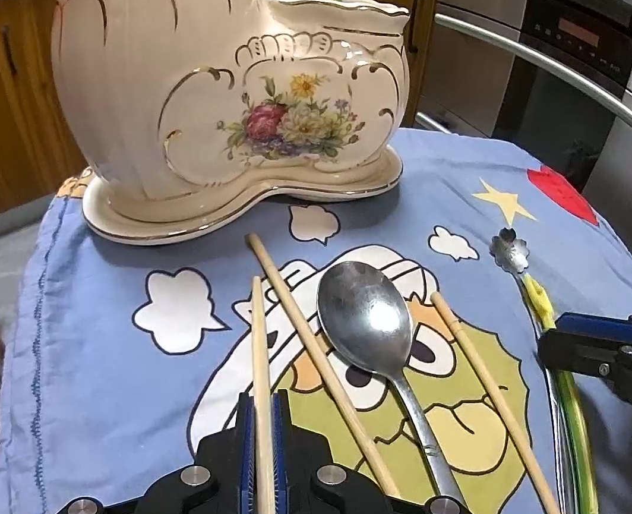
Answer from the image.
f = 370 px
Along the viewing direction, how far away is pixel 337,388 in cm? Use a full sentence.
The camera is separated from pixel 337,388 by 13.1 cm.
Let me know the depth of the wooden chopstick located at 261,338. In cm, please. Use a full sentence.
Along the camera's viewing axis, the wooden chopstick located at 261,338 is 14.4 cm out.
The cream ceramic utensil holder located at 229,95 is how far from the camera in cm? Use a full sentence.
From the lens, the cream ceramic utensil holder located at 229,95 is about 12.8 cm away.
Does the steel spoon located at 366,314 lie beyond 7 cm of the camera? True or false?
True
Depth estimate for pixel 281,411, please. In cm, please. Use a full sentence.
In camera coordinates, pixel 281,411 has a depth of 10.0 cm.
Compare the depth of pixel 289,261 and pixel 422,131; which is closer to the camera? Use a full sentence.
Looking at pixel 289,261 and pixel 422,131, the camera sits closer to pixel 289,261.
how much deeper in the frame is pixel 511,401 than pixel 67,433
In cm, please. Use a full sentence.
From the viewpoint, pixel 511,401 is farther than pixel 67,433 by approximately 3.8 cm.
